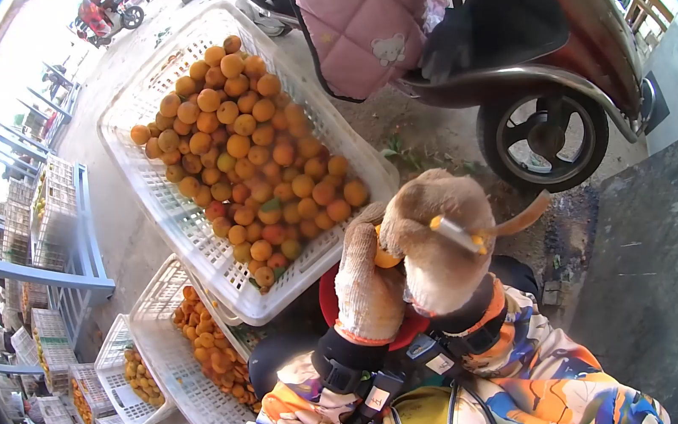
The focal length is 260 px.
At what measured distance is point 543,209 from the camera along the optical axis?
0.712m

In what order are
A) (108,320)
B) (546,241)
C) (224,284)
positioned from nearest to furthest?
(224,284) < (546,241) < (108,320)

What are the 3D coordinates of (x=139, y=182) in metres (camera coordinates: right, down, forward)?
(-0.380, -0.056, 0.385)

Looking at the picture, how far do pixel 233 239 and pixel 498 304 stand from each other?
513 mm

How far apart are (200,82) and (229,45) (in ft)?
0.368

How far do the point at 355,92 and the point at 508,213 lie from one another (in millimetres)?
620

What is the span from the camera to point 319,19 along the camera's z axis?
1.250 feet

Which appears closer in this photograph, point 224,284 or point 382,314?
point 382,314

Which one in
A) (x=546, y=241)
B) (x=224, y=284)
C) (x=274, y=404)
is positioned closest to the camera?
(x=274, y=404)

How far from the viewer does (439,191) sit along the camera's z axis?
14.5 centimetres

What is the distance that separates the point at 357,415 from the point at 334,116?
44.1cm

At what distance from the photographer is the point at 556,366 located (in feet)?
0.526

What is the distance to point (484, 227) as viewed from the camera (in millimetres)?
145

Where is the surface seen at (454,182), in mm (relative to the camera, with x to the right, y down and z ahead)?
(70, -18, 145)

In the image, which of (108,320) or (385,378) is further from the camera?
(108,320)

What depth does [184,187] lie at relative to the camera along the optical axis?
519 mm

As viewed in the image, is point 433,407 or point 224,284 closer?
point 433,407

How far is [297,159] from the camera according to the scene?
1.875 feet

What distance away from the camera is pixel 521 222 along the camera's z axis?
0.705 m

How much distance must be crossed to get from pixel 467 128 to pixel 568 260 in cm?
64.0

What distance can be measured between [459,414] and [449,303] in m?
0.145

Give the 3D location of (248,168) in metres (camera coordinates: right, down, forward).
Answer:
(-0.201, -0.097, 0.550)

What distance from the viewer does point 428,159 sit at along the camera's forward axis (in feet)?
2.729
